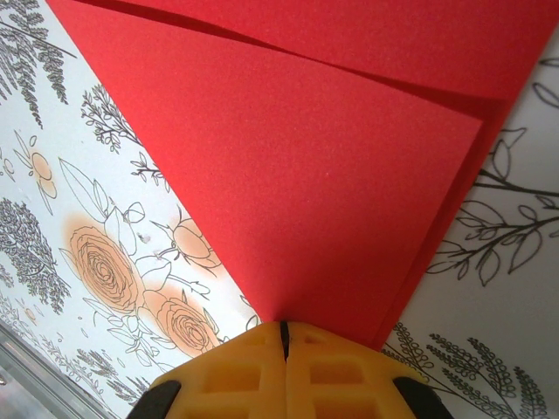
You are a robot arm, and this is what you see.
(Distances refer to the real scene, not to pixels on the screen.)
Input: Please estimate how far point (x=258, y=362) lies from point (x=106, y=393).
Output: As the crow flies, point (x=258, y=362) to point (x=106, y=393) is 15.8 centimetres.
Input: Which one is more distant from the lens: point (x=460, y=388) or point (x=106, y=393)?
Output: Of point (x=460, y=388) and point (x=106, y=393), the more distant from the viewpoint is point (x=106, y=393).
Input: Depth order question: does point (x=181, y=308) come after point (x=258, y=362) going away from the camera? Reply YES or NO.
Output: YES.
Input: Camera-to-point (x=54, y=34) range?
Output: In camera coordinates, point (x=54, y=34) has a depth of 9.2 centimetres.
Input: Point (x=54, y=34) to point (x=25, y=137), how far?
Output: The Euclidean distance from point (x=54, y=34) to point (x=25, y=137) measures 4.6 centimetres.
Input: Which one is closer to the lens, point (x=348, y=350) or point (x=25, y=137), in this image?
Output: When point (x=348, y=350) and point (x=25, y=137) are compared by distance to the camera, the closer is point (x=348, y=350).
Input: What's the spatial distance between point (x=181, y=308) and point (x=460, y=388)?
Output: A string stretched from point (x=181, y=308) to point (x=460, y=388) would measure 8.4 centimetres.
